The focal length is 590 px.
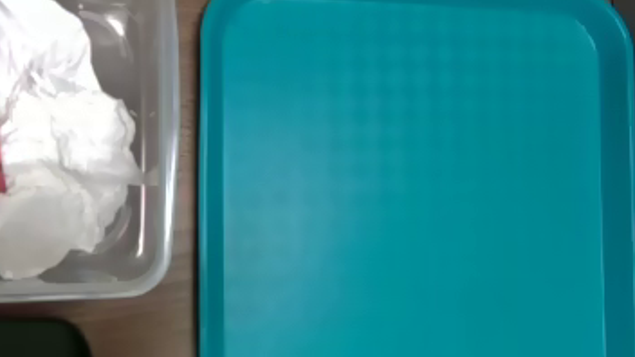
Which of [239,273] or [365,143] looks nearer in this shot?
[239,273]

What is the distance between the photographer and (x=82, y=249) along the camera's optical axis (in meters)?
0.308

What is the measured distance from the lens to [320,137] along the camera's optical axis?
1.290ft

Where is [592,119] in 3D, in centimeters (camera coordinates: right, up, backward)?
(19.4, 4.1, -45.6)

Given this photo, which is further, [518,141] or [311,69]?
[518,141]

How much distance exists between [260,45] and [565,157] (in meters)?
0.231

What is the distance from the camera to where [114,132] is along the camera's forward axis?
0.320m

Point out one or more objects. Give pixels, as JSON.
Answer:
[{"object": "clear tub", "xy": [161, 110]}]

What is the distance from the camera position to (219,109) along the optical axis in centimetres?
37.2

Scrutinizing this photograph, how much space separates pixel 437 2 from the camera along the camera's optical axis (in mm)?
428

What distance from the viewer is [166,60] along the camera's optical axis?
0.929ft

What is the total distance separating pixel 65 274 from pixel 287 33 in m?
0.209

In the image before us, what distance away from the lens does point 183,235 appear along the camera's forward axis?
1.180ft

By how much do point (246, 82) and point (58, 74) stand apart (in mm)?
119

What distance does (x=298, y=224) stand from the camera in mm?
382

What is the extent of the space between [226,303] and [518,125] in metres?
0.240

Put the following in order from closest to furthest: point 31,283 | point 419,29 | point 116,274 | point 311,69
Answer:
point 31,283 < point 116,274 < point 311,69 < point 419,29

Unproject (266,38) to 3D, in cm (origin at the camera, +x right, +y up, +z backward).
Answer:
(-3.5, 9.1, -38.9)
